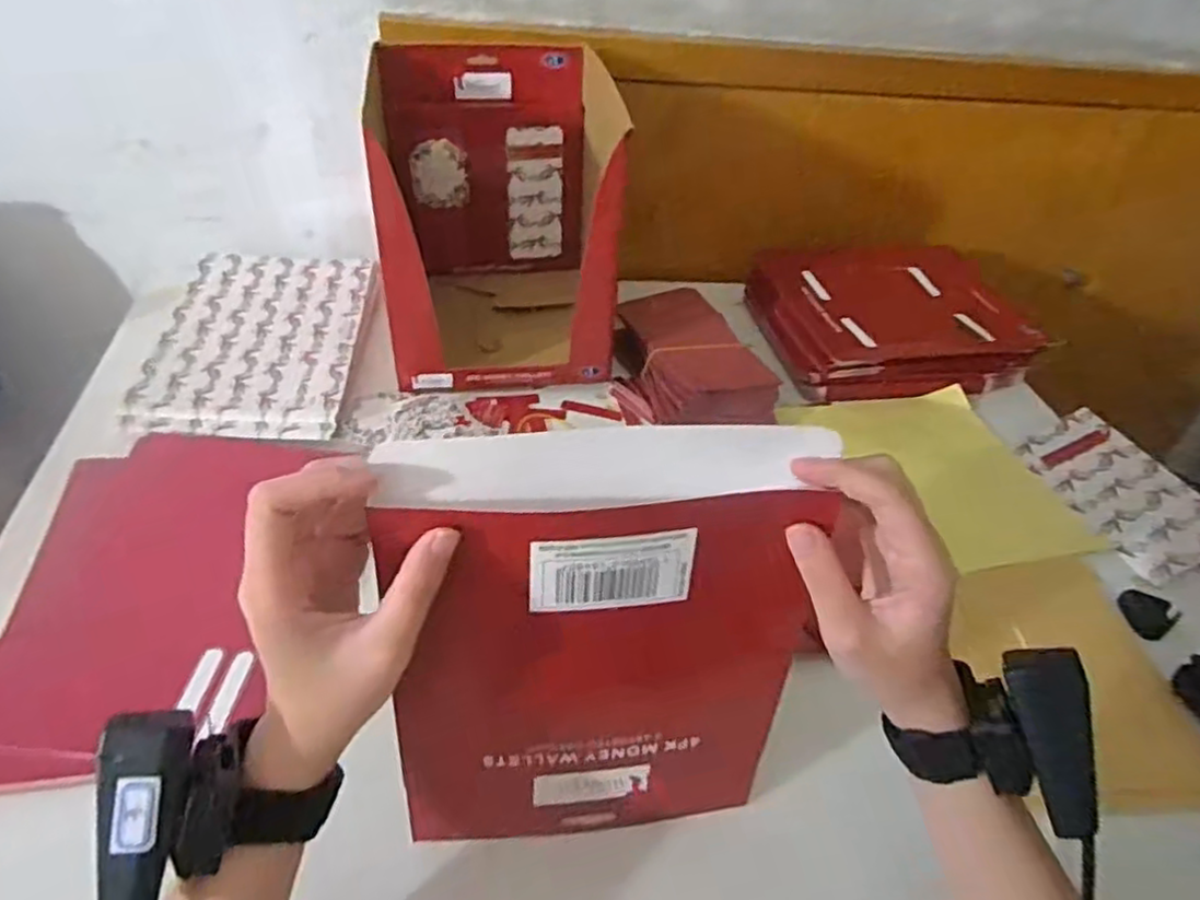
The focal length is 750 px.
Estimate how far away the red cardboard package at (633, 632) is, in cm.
36.3
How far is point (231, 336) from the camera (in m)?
0.71
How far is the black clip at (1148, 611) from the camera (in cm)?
58.6
